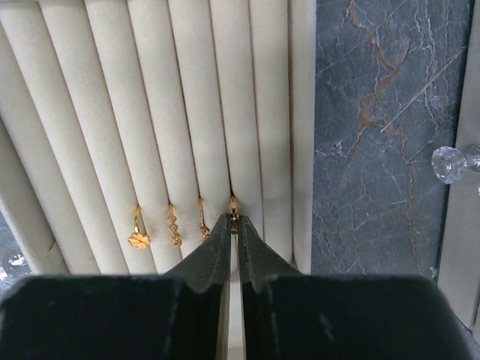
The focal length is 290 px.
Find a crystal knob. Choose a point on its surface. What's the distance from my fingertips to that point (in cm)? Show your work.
Where the fingertips would meet: at (234, 221), depth: about 14.9 cm
Crystal knob: at (451, 163), depth: about 14.1 cm
Forward = object depth - fingertip depth = 14.1 - 14.9 = -0.8 cm
Right of the fingertips: about 10.5 cm
Down from the fingertips: about -2.9 cm
Total distance = sqrt(forward^2 + right^2 + down^2) = sqrt((-0.8)^2 + 10.5^2 + (-2.9)^2) = 10.9 cm
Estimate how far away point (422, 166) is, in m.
0.168
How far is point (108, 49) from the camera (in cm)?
11.6
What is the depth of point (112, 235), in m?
0.149
